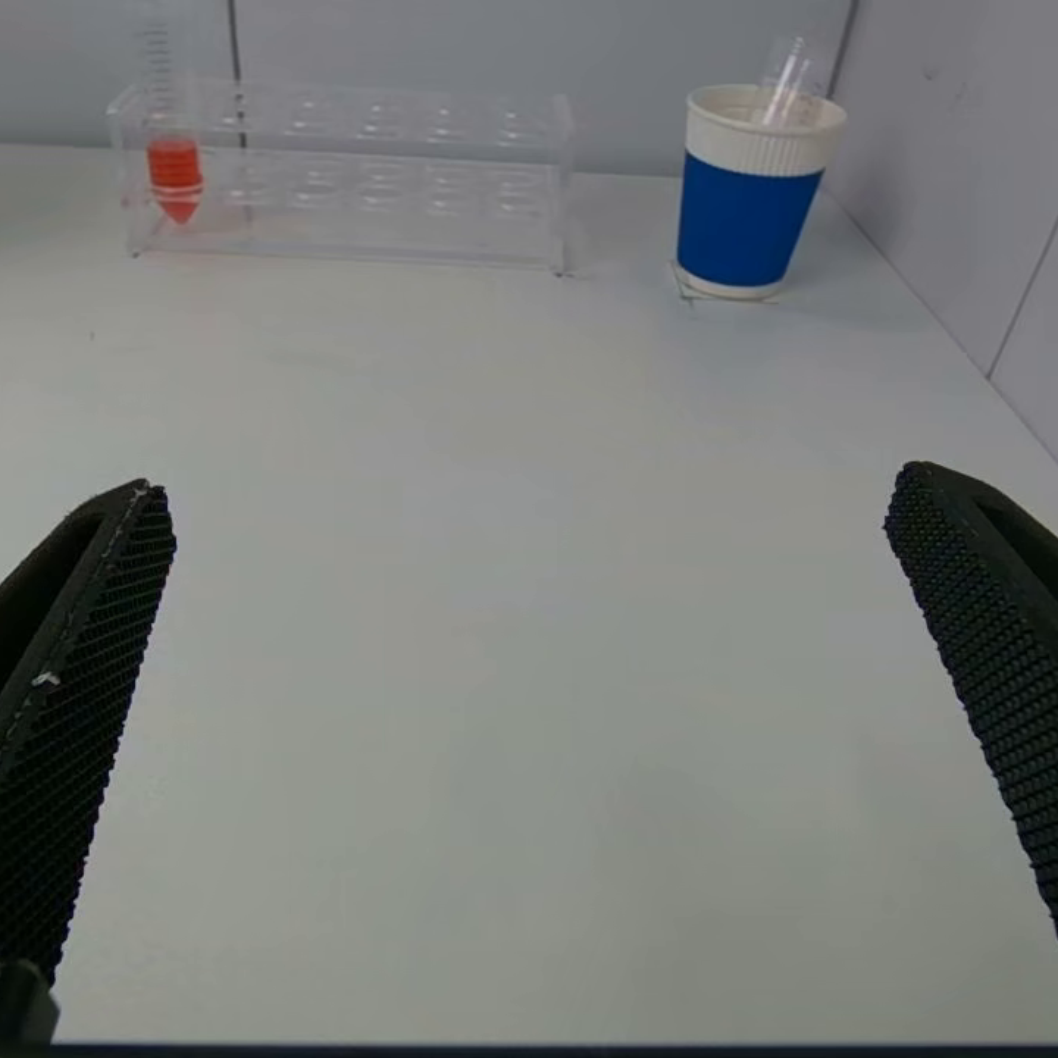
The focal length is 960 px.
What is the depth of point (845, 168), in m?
0.62
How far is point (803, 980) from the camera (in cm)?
21.9
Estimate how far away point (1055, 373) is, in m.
0.40
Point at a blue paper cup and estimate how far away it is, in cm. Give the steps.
Location: (753, 166)
Edges: (752, 299), (765, 128)
Size in the image = sqrt((765 - 752)^2 + (299 - 128)^2) = 171 px
Actual size ≈ 8.8 cm
Depth = focal length * actual size / size in the image = 960 * 8.8 / 171 = 49.4 cm
